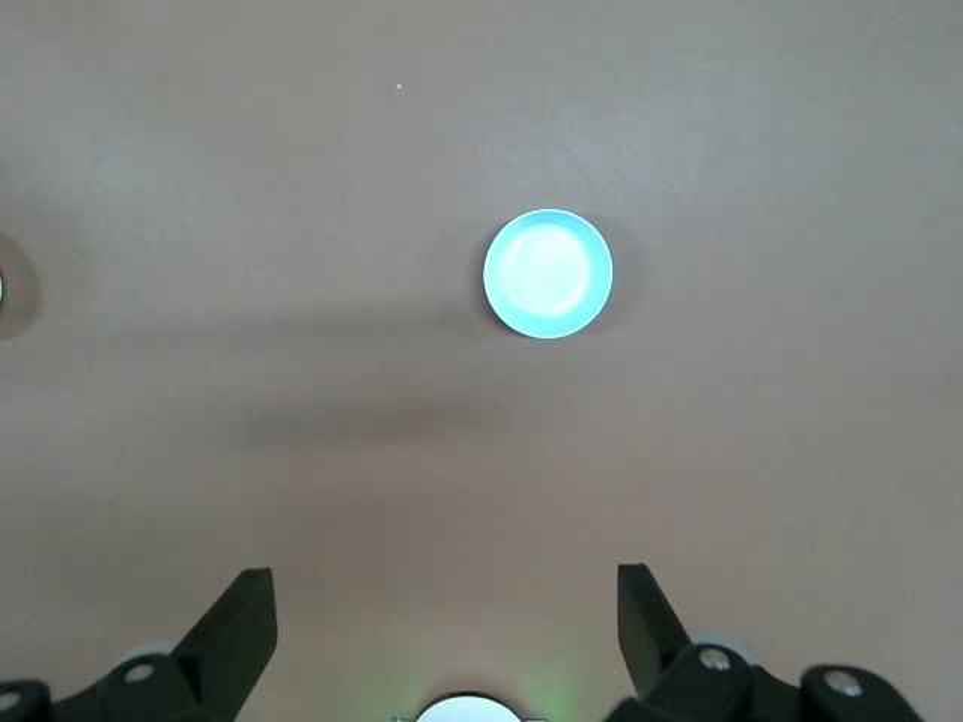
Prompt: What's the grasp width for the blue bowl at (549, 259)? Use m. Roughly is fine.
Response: 0.12

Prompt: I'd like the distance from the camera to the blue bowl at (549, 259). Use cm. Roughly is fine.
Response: 58

